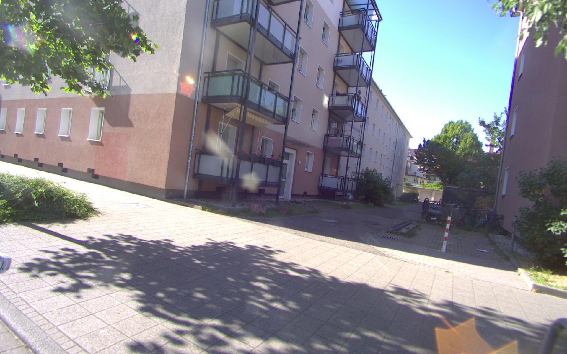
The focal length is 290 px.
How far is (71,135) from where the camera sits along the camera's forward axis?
13.8 metres

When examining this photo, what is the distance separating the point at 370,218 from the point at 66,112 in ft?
51.8

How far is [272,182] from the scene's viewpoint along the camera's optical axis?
41.9 ft

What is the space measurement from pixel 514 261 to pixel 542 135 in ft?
14.0

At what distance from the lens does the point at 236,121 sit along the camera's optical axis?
42.4ft

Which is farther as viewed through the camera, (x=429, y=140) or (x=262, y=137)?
(x=429, y=140)

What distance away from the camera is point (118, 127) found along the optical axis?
11849 millimetres

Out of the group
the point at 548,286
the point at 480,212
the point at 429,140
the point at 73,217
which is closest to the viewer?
the point at 548,286

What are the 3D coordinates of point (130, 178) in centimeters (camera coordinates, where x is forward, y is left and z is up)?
(1121, 592, 24)

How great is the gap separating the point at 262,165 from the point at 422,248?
263 inches

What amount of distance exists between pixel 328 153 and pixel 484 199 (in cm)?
1034

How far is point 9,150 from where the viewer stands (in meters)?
17.6

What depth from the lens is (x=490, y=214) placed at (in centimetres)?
1506

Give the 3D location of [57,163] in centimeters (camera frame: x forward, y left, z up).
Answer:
(1435, 1119, 103)

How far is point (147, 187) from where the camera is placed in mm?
10985

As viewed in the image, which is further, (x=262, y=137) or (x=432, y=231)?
(x=262, y=137)

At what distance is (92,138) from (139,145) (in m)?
3.86

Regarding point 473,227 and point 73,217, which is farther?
point 473,227

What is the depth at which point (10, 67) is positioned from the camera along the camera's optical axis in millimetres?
5432

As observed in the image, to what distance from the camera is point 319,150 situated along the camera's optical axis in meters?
20.8

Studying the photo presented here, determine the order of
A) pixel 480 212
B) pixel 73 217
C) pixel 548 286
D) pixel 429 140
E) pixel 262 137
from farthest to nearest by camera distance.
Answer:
pixel 429 140 → pixel 480 212 → pixel 262 137 → pixel 73 217 → pixel 548 286

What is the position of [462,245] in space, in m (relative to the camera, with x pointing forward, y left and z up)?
(9.25, -5.66, -1.85)

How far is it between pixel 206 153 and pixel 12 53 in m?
5.96
